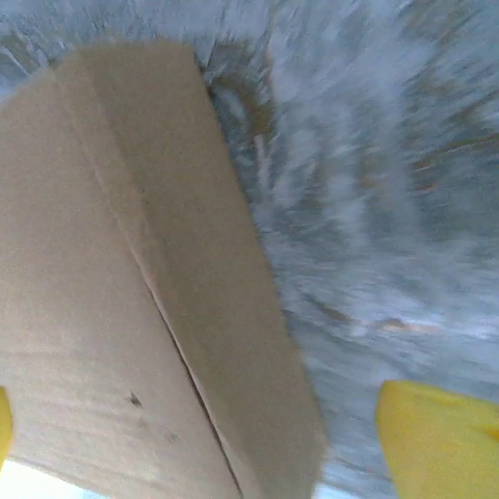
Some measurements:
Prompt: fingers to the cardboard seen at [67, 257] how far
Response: 5.3 cm

